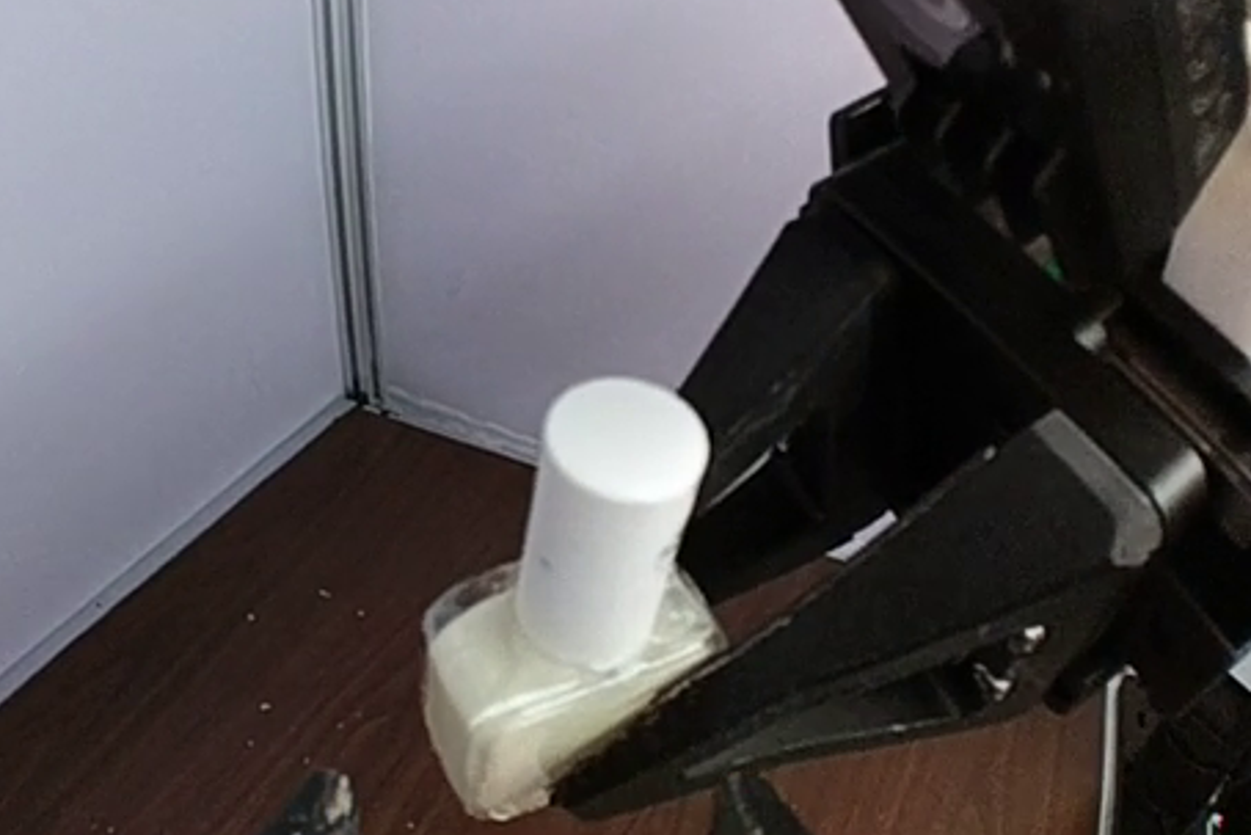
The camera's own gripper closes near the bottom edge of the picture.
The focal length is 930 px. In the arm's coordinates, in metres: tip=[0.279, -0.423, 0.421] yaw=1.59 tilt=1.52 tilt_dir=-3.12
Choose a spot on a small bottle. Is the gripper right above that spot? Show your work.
Small bottle: at (552, 646)
Where the gripper would land: below the picture
Gap right in the picture: about 0.001 m
Gap up in the picture: about 0.015 m
Picture right, in the arm's axes = (cos(yaw), sin(yaw)) = (cos(1.59), sin(1.59)) = (-0.019, 1.000)
Picture up, in the arm's axes = (-sin(yaw), cos(yaw)) = (-1.000, -0.019)
Move = gap right * picture right + gap up * picture up = 0.001 * (-0.019, 1.000) + 0.015 * (-1.000, -0.019) = (-0.015, 0.001) m
Goal = tip + move = (0.279, -0.423) + (-0.015, 0.001) = (0.264, -0.422) m
Distance to move = sqrt((-0.015)^2 + 0.001^2) = 0.015 m
Lined up (within 0.02 m)? 0.015 < 0.02, so yes
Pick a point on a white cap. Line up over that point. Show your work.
White cap: at (626, 447)
Where the gripper would land: below the picture
Gap right in the picture: about 0.008 m
Gap up in the picture: about 0.013 m
Picture right, in the arm's axes = (cos(yaw), sin(yaw)) = (cos(1.59), sin(1.59)) = (-0.019, 1.000)
Picture up, in the arm's axes = (-sin(yaw), cos(yaw)) = (-1.000, -0.019)
Move = gap right * picture right + gap up * picture up = 0.008 * (-0.019, 1.000) + 0.013 * (-1.000, -0.019) = (-0.013, 0.008) m
Goal = tip + move = (0.279, -0.423) + (-0.013, 0.008) = (0.266, -0.415) m
Distance to move = sqrt((-0.013)^2 + 0.008^2) = 0.015 m
Lined up before moving (within 0.02 m)? 0.015 < 0.02, so yes
